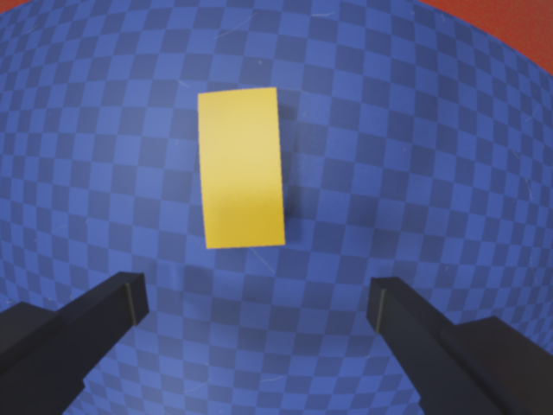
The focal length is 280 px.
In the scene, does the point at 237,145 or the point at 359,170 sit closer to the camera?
the point at 237,145

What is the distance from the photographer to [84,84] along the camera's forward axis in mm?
146

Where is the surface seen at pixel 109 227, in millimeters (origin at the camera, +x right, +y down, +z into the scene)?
(-108, 13, 156)

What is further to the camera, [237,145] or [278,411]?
[278,411]

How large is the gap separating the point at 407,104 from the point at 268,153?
3.89 inches

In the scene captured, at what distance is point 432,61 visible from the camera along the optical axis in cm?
15.0

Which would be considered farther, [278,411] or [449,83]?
[278,411]

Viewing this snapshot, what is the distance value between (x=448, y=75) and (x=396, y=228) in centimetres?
11.5

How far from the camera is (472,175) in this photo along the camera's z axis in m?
0.158

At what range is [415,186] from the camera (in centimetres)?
15.8

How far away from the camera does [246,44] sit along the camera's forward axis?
0.483 feet

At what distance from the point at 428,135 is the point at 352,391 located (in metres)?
0.191

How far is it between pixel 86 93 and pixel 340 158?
0.573 feet

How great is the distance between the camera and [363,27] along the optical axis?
0.147m

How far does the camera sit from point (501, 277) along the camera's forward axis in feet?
0.548

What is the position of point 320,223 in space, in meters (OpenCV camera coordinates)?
(0.025, 0.009, 0.159)

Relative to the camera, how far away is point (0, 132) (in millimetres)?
145

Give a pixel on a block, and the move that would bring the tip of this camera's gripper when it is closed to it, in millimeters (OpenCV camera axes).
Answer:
(240, 169), offset (-7, -60, 9)
